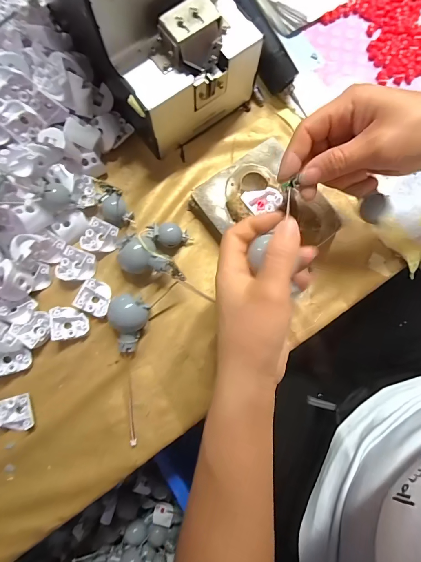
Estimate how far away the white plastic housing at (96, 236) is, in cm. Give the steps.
Opposite edges: (84, 231), (116, 247)
Actual size ~ 3.5 cm
Size in the image = sqrt((116 - 84)**2 + (247 - 231)**2) = 36 px
Focal length ~ 320 px
Depth = focal length * actual size / size in the image = 320 * 3.5 / 36 = 31.1 cm
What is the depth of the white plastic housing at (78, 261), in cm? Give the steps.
Opposite edges: (55, 268), (96, 268)
Actual size ~ 4.0 cm
Size in the image = 96 - 55 = 41 px
Depth = focal length * actual size / size in the image = 320 * 4.0 / 41 = 31.2 cm
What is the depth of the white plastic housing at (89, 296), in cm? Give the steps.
Opposite edges: (76, 295), (107, 310)
Actual size ~ 3.4 cm
Size in the image = sqrt((107 - 76)**2 + (310 - 295)**2) = 34 px
Depth = focal length * actual size / size in the image = 320 * 3.4 / 34 = 32.0 cm
